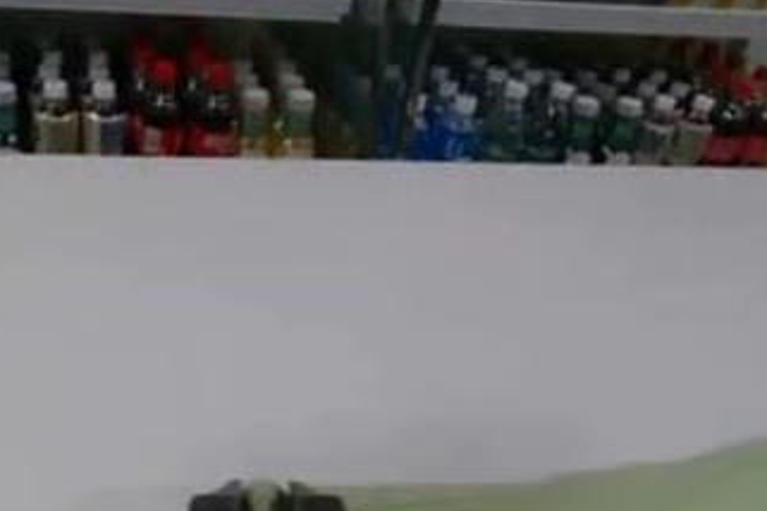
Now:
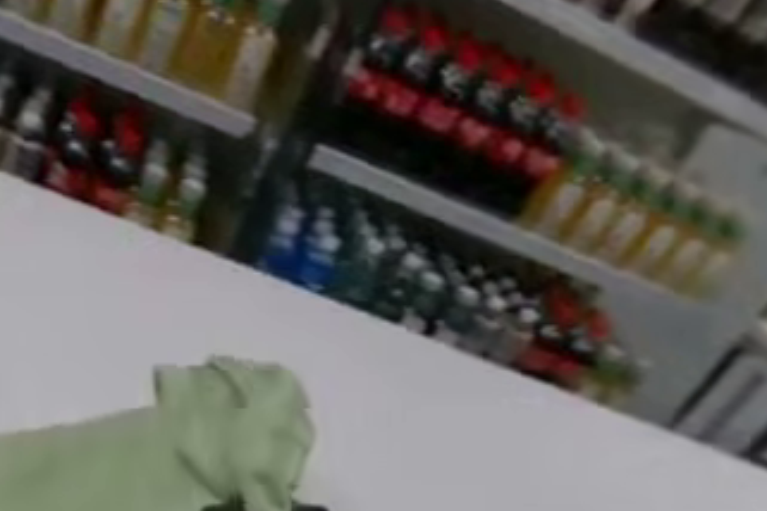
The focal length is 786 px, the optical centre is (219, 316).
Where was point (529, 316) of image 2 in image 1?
[704, 103]
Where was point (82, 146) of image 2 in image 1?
[169, 99]
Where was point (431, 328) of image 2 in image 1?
[598, 157]
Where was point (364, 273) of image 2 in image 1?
[506, 124]
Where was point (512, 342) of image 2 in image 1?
[692, 140]
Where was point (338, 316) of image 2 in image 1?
[731, 192]
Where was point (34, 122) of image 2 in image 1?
[108, 92]
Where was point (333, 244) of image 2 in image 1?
[468, 105]
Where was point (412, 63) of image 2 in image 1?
out of view
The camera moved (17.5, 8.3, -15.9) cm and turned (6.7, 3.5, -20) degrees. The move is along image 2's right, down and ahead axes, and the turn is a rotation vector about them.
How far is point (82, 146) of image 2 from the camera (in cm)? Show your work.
Same point in image 1: (169, 99)
Lens distortion: small
Without the rotation = (169, 99) rotated by (-6.7, -3.5, 20) degrees = (183, 181)
Shift in x = 183 - 82 = 101 px
Pixels from centre = 183 - 219 = -36 px
Depth = (focal length × move right - pixels from centre × move ahead) / shift = (786 × 17.5 - (-36) × (-15.9)) / 101 = (13755 - 572.4) / 101 = 13182.6 / 101 = 130.5 cm
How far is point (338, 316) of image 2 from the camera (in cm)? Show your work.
Same point in image 1: (731, 192)
Lens distortion: small
Without the rotation = (731, 192) rotated by (-6.7, -3.5, 20) degrees = (662, 453)
Shift in x = 662 - 338 = 324 px
Pixels from centre = 662 - 219 = 443 px
Depth = (focal length × move right - pixels from centre × move ahead) / shift = (786 × 17.5 - 443 × (-15.9)) / 324 = (13755 - (-7043.7)) / 324 = 20798.7 / 324 = 64.2 cm
